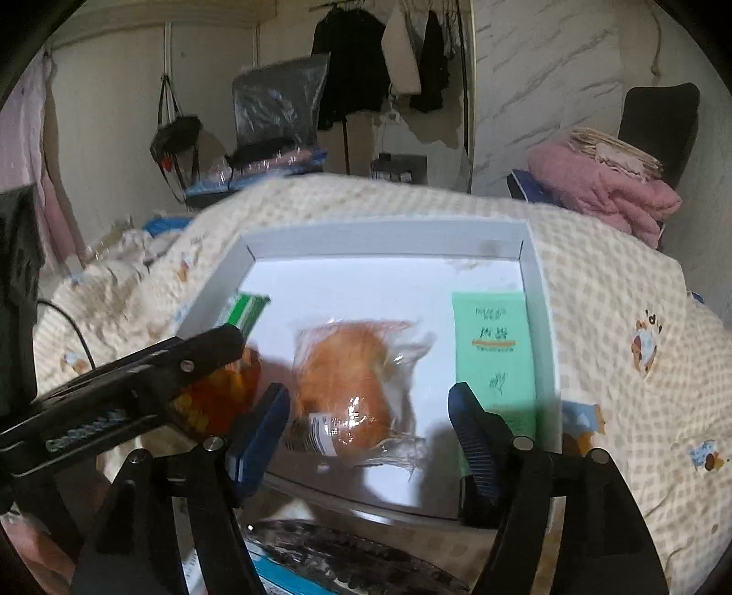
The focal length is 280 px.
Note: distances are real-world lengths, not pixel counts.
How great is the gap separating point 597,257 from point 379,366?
0.226 meters

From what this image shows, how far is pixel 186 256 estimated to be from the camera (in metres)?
0.357

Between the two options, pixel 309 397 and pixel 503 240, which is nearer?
pixel 309 397

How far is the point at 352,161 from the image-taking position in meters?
1.600

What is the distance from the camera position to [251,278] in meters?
0.262

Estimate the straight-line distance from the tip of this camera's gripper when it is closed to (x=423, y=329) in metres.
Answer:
0.068

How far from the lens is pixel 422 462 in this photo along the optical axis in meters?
0.129

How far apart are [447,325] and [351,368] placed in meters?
0.079

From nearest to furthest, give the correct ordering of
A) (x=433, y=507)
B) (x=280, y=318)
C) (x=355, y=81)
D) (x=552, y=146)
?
(x=433, y=507) < (x=280, y=318) < (x=552, y=146) < (x=355, y=81)

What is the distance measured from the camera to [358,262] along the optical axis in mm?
238

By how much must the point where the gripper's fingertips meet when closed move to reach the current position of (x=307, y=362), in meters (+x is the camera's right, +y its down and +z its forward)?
(-0.032, -0.011, 0.012)

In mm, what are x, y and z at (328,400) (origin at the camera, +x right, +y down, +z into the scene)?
(-18, 39, 122)

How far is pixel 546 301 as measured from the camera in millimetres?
134

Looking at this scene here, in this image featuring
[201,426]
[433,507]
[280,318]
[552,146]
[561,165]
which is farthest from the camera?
[552,146]

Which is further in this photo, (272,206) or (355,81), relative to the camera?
(355,81)

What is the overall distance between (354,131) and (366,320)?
172.3cm

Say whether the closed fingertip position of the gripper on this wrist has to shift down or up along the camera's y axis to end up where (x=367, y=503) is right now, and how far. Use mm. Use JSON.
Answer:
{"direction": "down", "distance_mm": 61}

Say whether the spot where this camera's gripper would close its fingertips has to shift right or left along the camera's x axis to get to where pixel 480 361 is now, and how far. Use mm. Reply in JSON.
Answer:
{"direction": "right", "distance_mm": 59}

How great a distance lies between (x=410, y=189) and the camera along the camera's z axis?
0.296 meters

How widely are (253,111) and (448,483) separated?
137.8cm

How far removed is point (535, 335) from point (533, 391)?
36 millimetres

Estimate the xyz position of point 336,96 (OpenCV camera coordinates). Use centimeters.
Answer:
(-17.2, -116.8, 118.5)

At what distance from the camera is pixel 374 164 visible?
4.635ft

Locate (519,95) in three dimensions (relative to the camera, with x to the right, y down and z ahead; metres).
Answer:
(0.604, -0.872, 0.753)

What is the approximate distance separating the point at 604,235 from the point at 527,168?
3.294 ft

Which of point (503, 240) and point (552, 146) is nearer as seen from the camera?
point (503, 240)

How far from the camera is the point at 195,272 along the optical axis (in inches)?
12.50
